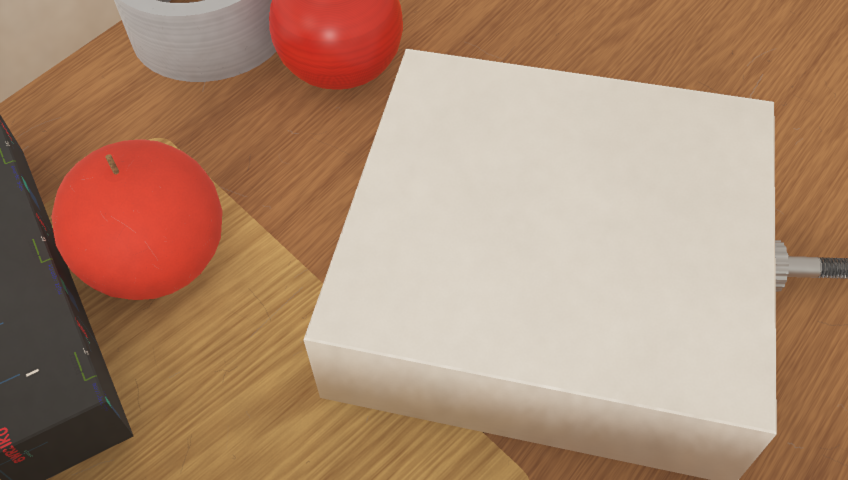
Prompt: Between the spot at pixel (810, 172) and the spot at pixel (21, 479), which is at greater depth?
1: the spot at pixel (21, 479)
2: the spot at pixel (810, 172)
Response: 2

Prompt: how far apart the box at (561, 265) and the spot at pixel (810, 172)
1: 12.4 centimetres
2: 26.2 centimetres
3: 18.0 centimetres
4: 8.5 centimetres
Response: 3

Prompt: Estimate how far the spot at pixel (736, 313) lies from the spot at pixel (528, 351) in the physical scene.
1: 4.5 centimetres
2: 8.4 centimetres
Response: 2

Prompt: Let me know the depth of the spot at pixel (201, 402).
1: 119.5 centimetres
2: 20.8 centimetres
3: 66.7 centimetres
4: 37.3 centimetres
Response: 4

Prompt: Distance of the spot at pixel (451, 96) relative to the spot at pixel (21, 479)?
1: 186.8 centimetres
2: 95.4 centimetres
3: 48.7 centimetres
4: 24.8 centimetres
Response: 4

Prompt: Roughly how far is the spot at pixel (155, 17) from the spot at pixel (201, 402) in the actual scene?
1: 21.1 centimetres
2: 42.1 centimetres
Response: 1

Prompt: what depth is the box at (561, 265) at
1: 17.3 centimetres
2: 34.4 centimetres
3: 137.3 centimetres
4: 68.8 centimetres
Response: 2

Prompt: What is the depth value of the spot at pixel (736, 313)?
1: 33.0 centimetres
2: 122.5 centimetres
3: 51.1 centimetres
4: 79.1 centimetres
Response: 1

